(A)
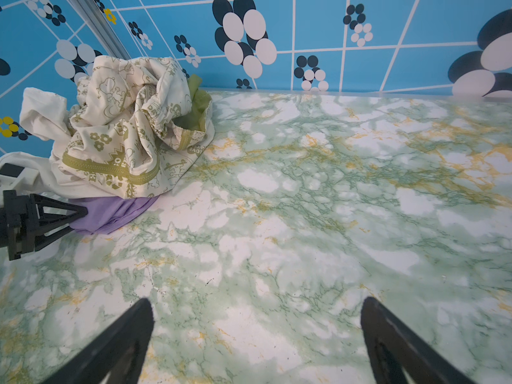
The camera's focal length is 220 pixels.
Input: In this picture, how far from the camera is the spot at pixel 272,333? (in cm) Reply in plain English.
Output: The spot at pixel 272,333 sits about 26.5 cm away.
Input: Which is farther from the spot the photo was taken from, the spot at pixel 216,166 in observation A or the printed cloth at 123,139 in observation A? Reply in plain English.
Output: The spot at pixel 216,166 in observation A is further.
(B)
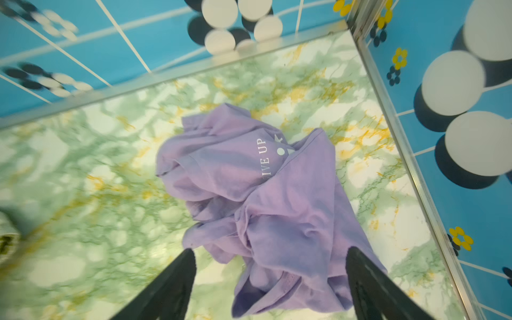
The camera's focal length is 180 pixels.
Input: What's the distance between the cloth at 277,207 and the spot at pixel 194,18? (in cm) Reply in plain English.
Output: roughly 29.6 cm
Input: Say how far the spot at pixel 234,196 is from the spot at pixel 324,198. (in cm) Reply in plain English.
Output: Best guess: 11.4 cm.
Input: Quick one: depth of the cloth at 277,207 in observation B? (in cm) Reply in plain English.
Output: I'd say 21.9 cm.
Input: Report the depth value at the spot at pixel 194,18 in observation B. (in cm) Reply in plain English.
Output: About 27.9 cm from the camera.
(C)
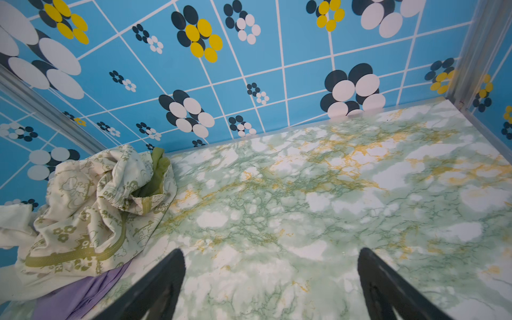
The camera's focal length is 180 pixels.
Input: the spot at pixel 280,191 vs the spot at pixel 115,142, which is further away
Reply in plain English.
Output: I'd go with the spot at pixel 115,142.
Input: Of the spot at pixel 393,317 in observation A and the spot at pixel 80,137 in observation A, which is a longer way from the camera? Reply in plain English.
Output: The spot at pixel 80,137 in observation A, I'd say.
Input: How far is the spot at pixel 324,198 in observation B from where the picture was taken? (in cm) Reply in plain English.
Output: About 22.7 cm.
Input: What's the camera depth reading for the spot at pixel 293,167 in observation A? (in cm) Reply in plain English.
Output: 39.0 cm or so.
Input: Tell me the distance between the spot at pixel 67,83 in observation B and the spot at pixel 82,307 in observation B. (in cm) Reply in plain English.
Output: Best guess: 34.5 cm.
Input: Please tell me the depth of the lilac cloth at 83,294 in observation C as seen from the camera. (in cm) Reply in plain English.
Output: Its depth is about 36.4 cm.
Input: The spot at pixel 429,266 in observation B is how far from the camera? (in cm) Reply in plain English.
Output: Around 24.5 cm.
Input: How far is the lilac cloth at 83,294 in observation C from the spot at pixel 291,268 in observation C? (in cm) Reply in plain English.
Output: Roughly 43.2 cm in a straight line.
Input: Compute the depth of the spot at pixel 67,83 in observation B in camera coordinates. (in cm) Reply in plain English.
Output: The depth is 32.4 cm.
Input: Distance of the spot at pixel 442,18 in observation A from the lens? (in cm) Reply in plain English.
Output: Looks like 34.0 cm.
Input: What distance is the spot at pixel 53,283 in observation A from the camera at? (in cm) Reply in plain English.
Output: About 39.1 cm.
